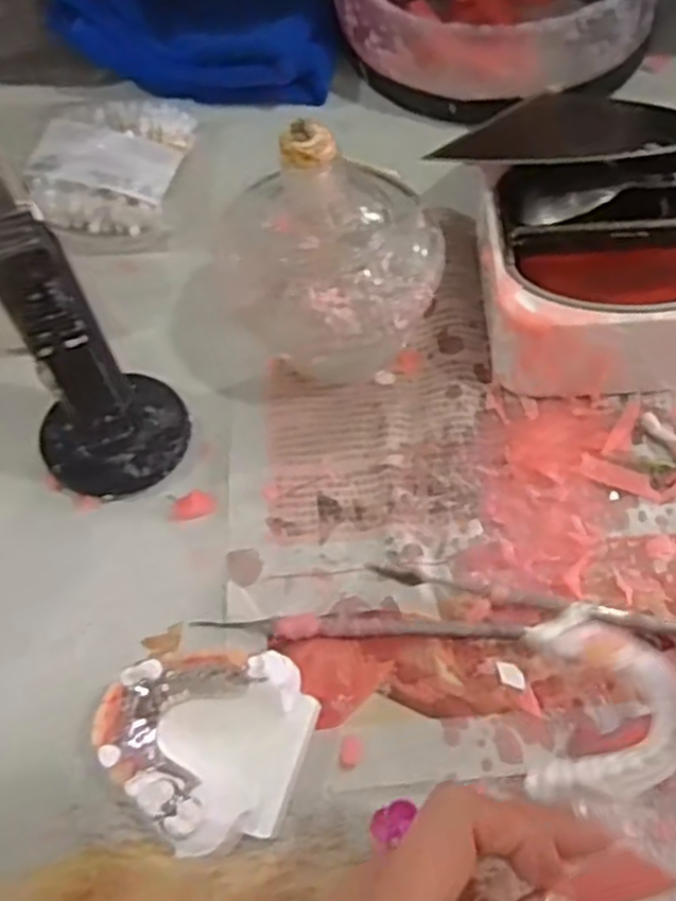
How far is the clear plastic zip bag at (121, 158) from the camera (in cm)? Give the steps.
Endpoints: (28, 159), (185, 158)
Physical size ≈ 7.8 cm
Apparent size = √((185 - 28)² + (159 - 158)²) = 157 px
Focal length ≈ 800 px
Distance = focal length × physical size / apparent size = 800 × 7.8 / 157 = 39.7 cm
